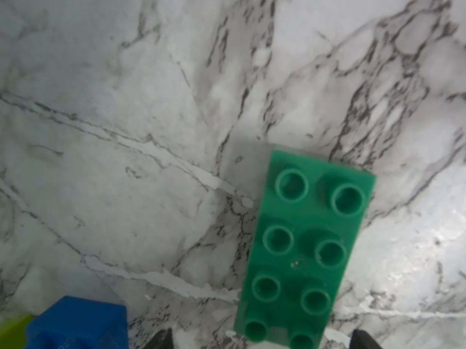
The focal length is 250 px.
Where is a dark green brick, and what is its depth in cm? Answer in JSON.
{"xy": [305, 250], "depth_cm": 7.7}
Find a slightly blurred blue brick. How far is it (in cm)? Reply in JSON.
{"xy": [76, 348], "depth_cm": 9.7}
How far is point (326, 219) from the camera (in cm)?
7.4
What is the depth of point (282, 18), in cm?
7.7
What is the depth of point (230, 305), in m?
0.11
